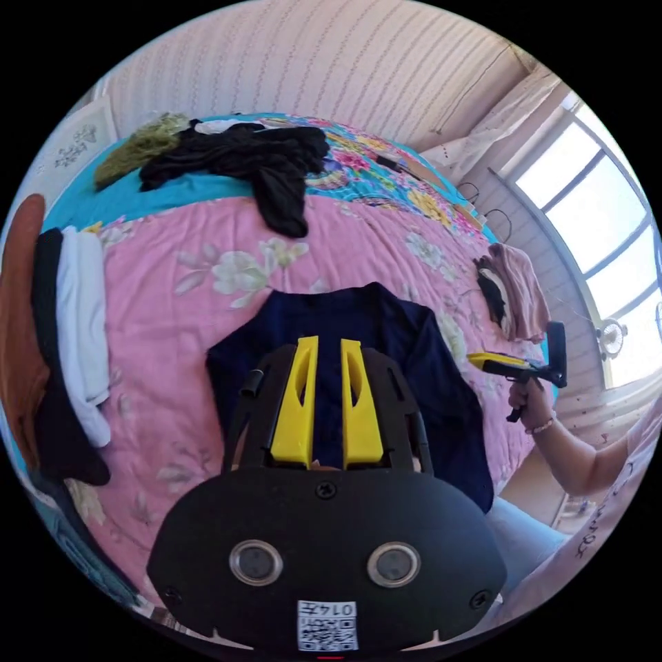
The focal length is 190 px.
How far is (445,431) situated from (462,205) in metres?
1.155

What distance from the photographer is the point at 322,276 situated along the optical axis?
1.068 ft

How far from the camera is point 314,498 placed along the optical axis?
4.4 cm

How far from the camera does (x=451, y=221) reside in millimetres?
675

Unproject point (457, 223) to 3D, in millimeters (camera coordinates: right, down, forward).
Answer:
(581, -532, 701)

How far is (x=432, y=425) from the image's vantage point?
0.290 metres

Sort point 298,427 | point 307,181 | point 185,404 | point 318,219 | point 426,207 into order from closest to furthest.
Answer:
point 298,427
point 185,404
point 318,219
point 307,181
point 426,207

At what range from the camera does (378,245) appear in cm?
40.2

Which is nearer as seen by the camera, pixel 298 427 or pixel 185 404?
pixel 298 427

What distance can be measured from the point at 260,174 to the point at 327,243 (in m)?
0.234

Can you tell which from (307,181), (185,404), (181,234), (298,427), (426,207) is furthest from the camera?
(426,207)

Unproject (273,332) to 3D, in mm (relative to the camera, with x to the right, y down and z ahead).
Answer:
(-80, -8, 254)

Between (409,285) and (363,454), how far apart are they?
0.395m

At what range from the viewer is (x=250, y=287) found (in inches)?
10.88

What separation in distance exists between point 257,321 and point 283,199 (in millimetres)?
276

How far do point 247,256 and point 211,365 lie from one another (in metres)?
0.188

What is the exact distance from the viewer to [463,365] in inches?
14.67

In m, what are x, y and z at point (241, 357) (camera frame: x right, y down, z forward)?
(-0.116, 0.025, 0.230)

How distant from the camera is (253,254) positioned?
0.968 ft

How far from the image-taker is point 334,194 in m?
0.447

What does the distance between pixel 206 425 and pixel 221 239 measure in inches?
11.66

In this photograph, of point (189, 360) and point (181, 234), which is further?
point (181, 234)

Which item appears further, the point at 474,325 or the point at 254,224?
the point at 474,325
